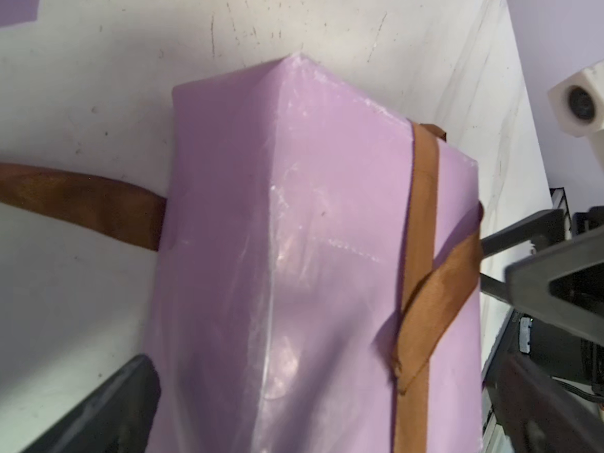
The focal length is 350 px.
(1) With respect to the gripper, is the brown ribbon located at (436, 291) located on the left or on the right? Tell me briefly.
Solution: Hmm, right.
(2) If the gripper moves 20 mm in the direction it points, is it still short of the brown ribbon located at (436, 291), or not?
Solution: Yes.
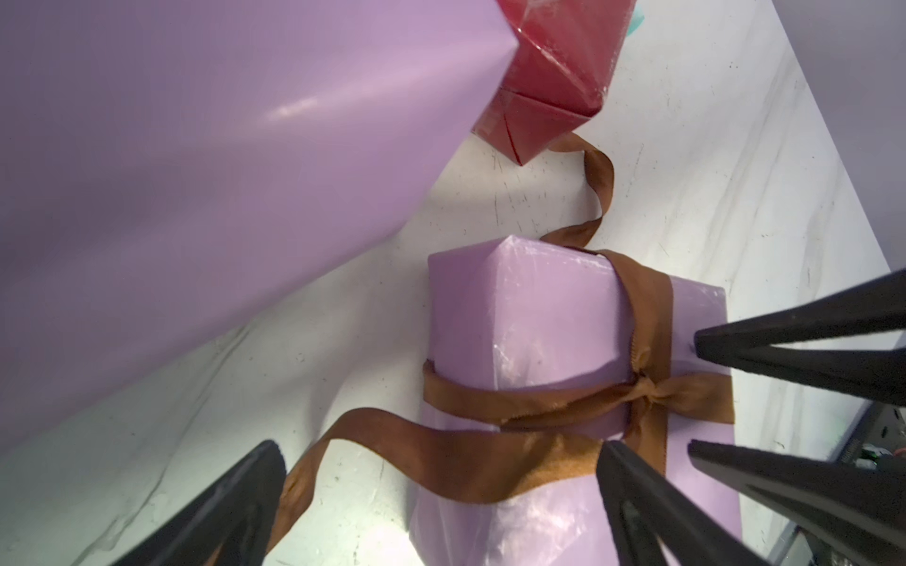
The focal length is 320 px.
(3) With respect to the gripper, is the large lilac box located at (530, 311) located on the left or on the right? Tell me briefly.
Solution: Hmm, right.
(4) If the gripper moves 80 mm in the direction it points, is it still short of the large lilac box located at (530, 311), or not?
Solution: No.
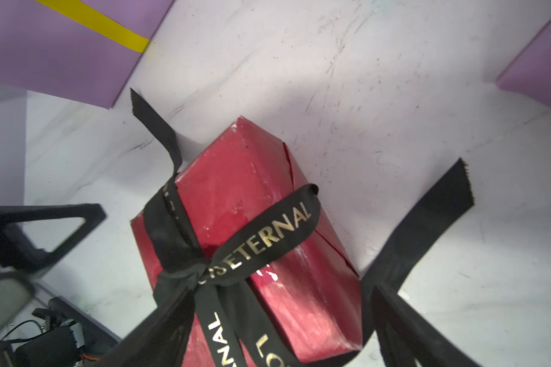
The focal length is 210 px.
(5) With respect to the gripper, is the black ribbon located at (200, 283) located on the left or on the right? Tell me briefly.
Solution: Hmm, left.
(6) If the gripper moves 54 mm in the direction it points, is it still short of the black ribbon located at (200, 283), or not?
Solution: No.
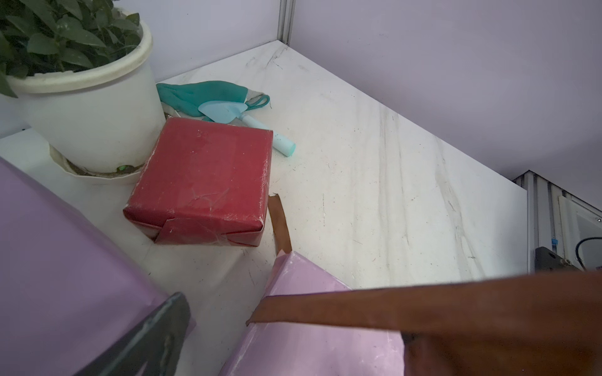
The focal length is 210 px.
(7) With respect to the gripper, is the cloth located at (185, 97) located on the left or on the right? Tell me briefly.
Solution: Hmm, left.
